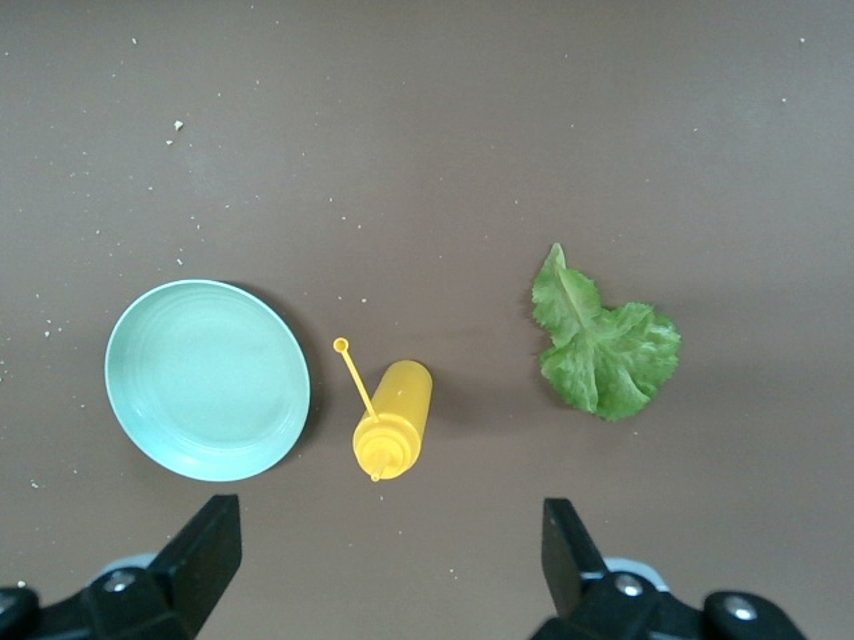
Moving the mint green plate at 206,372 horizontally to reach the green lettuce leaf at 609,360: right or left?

right

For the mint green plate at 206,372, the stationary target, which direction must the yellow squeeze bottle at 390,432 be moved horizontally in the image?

left

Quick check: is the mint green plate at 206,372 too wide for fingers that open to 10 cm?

yep

